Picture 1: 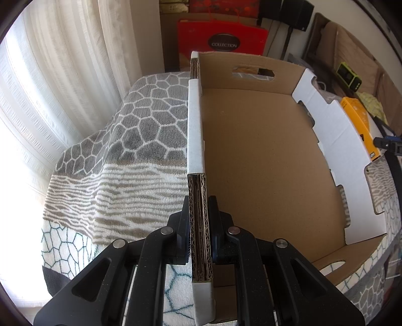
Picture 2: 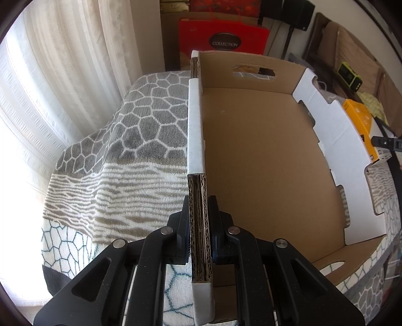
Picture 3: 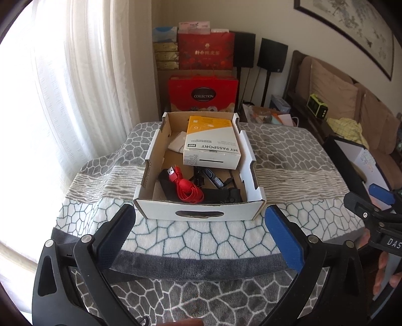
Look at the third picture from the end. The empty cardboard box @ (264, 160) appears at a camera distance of 6.0 in.
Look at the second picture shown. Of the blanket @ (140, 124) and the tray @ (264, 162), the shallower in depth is the tray.
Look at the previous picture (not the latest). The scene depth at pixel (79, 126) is 10.7 in.
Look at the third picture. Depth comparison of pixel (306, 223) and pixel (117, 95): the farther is pixel (117, 95).
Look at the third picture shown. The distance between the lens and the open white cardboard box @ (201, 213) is 8.4 in.
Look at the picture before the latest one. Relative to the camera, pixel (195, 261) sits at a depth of 2.6 in.
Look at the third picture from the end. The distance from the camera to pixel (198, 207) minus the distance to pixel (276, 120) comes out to -4.0 in.
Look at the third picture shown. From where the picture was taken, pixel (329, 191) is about 10.5 in away.
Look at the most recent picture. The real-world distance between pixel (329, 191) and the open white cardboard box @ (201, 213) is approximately 12.3 in.
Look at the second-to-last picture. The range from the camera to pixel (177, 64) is 19.7 in.
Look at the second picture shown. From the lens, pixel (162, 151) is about 6.3 in away.
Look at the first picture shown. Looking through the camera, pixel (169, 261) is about 2.6 in away.
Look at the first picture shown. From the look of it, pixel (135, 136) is 6.8 in from the camera.
